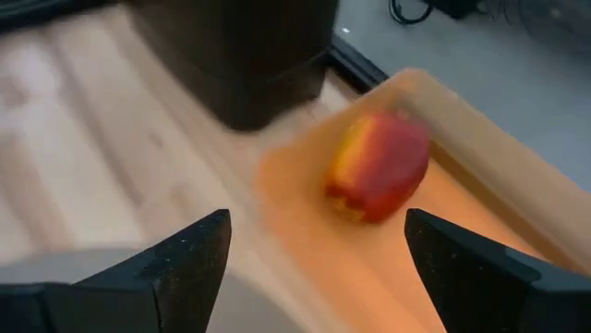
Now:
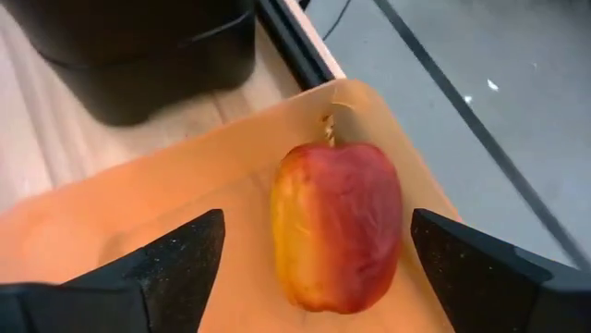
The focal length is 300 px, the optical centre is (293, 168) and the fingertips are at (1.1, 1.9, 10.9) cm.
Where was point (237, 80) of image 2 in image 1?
[317, 93]
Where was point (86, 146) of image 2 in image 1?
[228, 147]
